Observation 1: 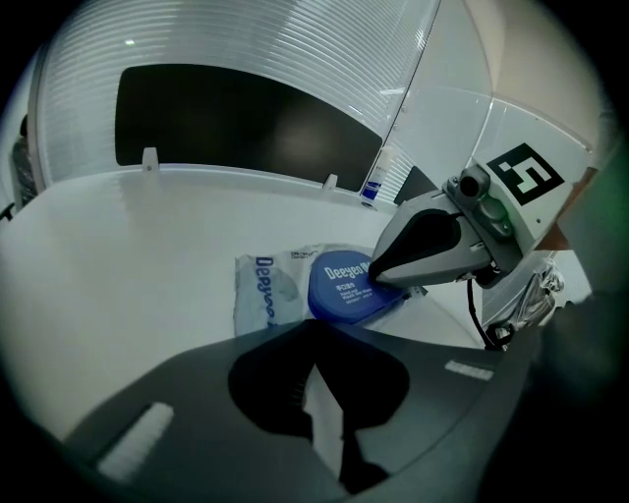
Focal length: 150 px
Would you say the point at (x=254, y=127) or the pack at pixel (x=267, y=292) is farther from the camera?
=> the point at (x=254, y=127)
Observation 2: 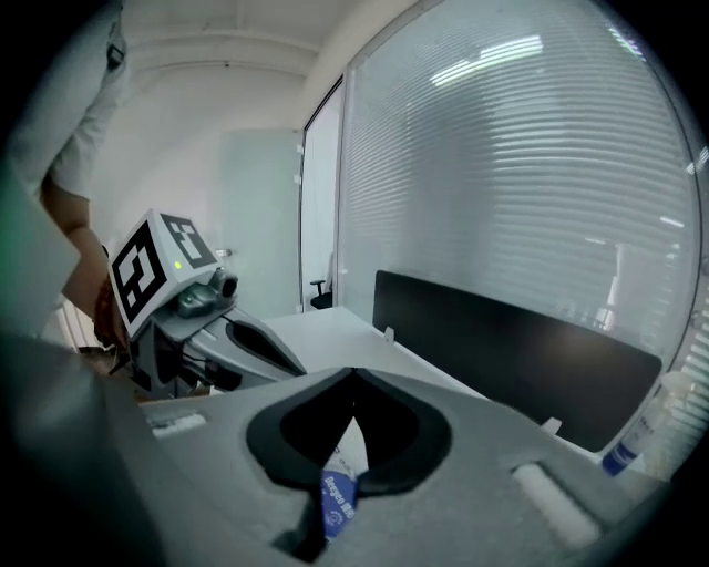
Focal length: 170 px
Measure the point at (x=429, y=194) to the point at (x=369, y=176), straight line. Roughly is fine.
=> roughly 32 centimetres
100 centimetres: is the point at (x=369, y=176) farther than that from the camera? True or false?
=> false
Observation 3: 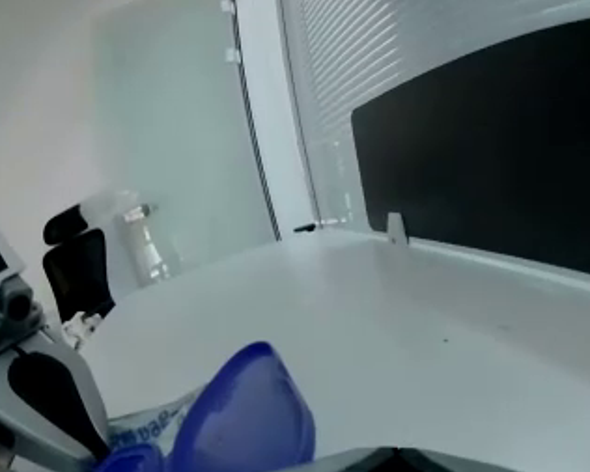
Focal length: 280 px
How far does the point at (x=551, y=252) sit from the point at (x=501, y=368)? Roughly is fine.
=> roughly 15 centimetres
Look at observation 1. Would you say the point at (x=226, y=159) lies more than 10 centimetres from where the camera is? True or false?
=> true
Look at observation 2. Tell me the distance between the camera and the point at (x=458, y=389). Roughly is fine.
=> roughly 35 centimetres
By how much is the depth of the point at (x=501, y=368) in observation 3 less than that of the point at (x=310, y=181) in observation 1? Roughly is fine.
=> 31 centimetres
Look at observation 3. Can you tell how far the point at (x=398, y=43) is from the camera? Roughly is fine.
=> roughly 41 centimetres
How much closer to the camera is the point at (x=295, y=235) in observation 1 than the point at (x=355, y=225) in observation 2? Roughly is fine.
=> 54 centimetres
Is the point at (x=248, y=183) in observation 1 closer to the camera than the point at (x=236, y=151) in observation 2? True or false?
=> true
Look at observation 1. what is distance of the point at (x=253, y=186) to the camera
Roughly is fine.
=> roughly 31 centimetres
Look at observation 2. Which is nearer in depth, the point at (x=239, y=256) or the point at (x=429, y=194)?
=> the point at (x=429, y=194)
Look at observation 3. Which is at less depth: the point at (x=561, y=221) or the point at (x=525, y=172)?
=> the point at (x=561, y=221)
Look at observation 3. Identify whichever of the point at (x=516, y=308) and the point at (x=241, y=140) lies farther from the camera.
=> the point at (x=241, y=140)
